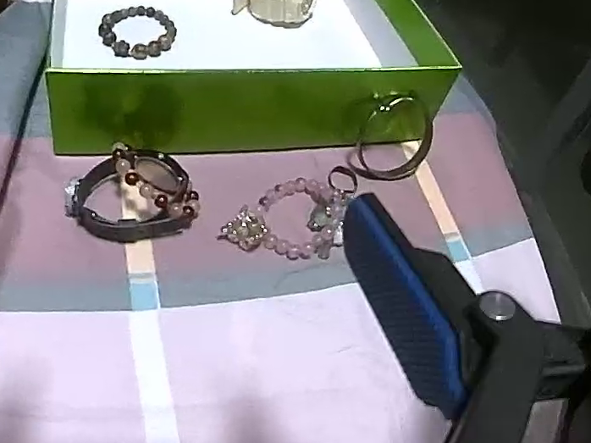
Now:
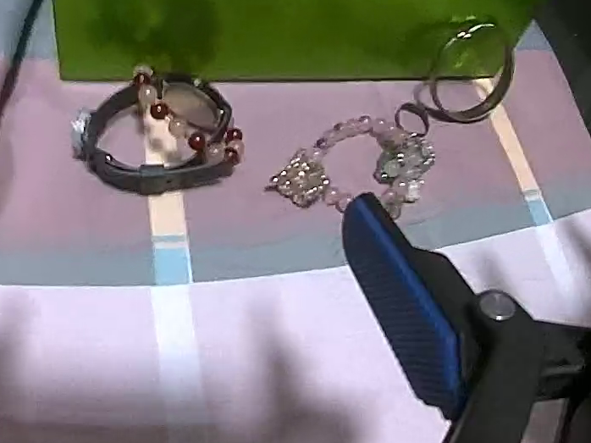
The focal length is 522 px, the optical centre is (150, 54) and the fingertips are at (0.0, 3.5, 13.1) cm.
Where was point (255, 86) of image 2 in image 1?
[209, 157]
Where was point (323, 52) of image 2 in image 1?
[268, 128]
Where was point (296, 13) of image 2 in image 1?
[244, 98]
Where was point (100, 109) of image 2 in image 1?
[87, 177]
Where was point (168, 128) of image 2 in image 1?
[139, 191]
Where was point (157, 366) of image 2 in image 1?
[134, 373]
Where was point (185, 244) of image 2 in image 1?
[154, 279]
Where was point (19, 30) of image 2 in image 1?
[21, 114]
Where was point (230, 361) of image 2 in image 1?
[192, 370]
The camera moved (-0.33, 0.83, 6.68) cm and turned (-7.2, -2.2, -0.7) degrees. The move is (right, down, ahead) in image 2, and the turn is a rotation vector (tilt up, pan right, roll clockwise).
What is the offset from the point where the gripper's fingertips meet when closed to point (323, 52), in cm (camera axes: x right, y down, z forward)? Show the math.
Same point in image 1: (268, 128)
Lens distortion: too large to triangulate
Depth: about 25.7 cm
Right of the camera: about 8.9 cm
Down from the camera: about -0.1 cm
Offset = (right, down, depth) - fingertips = (8.9, -0.1, 25.7) - (0.0, 3.5, 13.1) = (8.9, -3.6, 12.6) cm
Is that point where the fingertips would close? no
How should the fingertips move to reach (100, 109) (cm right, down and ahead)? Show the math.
Same point in image 1: (87, 177)
Lens distortion: small
Without the rotation = (87, 177) rotated by (7.2, 2.2, 0.7) degrees = (107, 108)
Disparity in x = 107 - 100 = 7 px, too small to triangulate
Depth: about 23.2 cm
Right of the camera = (x - centre x) * depth / focal length = (100 - 150) * 23.2 / 522 = -2.2 cm
Down from the camera = (y - centre y) * depth / focal length = (109 - 54) * 23.2 / 522 = 2.4 cm
Offset = (right, down, depth) - fingertips = (-2.2, 2.4, 23.2) - (0.0, 3.5, 13.1) = (-2.2, -1.1, 10.1) cm
Is that point where the fingertips would close? no
